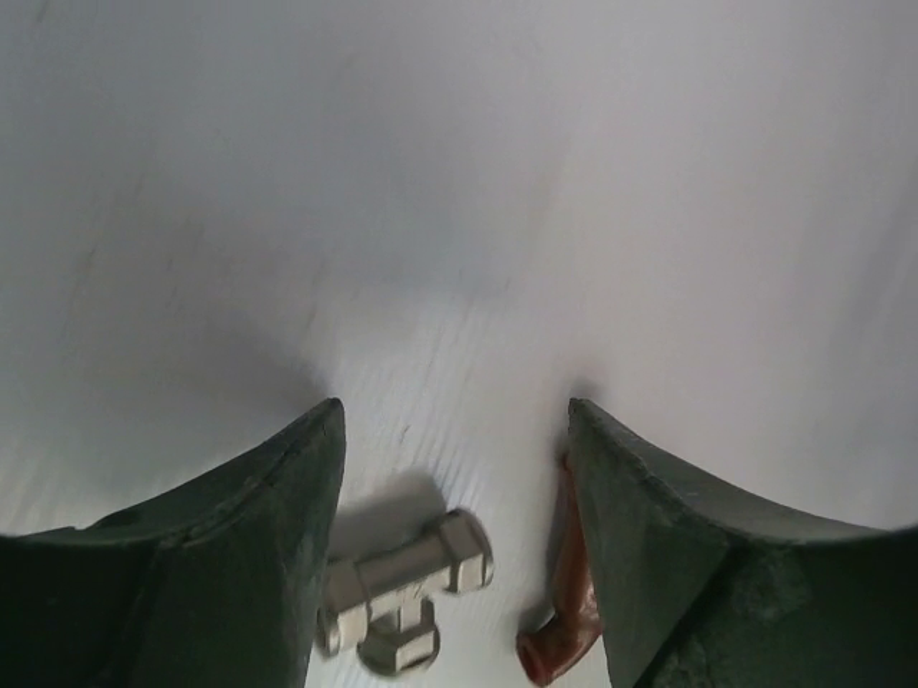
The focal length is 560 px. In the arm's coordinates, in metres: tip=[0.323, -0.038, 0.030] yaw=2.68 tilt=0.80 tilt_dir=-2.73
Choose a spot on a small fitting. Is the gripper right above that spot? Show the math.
Small fitting: at (403, 591)
Where the gripper would land: (414, 389)
Gap right in the picture ≈ -0.016 m
Gap up in the picture ≈ -0.051 m
Picture right, in the arm's axes = (cos(yaw), sin(yaw)) = (cos(2.68), sin(2.68)) = (-0.895, 0.445)
Picture up, in the arm's axes = (-sin(yaw), cos(yaw)) = (-0.445, -0.895)
Move = gap right × picture right + gap up × picture up = -0.016 × (-0.895, 0.445) + (-0.051) × (-0.445, -0.895) = (0.037, 0.039) m
New position = tip + move = (0.323, -0.038) + (0.037, 0.039) = (0.360, 0.001) m
Distance to move = √(0.037² + 0.039²) = 0.054 m
Lined up (within 0.02 m)? 0.054 ≥ 0.02, so no
